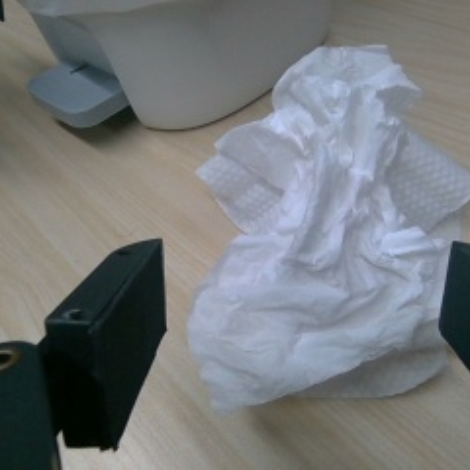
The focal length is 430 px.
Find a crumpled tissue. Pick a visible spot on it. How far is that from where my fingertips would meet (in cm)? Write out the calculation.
Where the fingertips would meet: at (295, 259), depth ≈ 11.2 cm
Crumpled tissue: at (331, 230), depth ≈ 14.9 cm
Forward = object depth - fingertip depth = 14.9 - 11.2 = 3.7 cm
Right of the fingertips ≈ 1.6 cm
Down from the fingertips ≈ -0.8 cm
Total distance = sqrt(forward^2 + right^2 + down^2) = sqrt(3.7^2 + 1.6^2 + (-0.8)^2) = 4.1 cm
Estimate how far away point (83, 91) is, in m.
0.251
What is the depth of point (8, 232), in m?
0.228
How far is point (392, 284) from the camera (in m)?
0.149
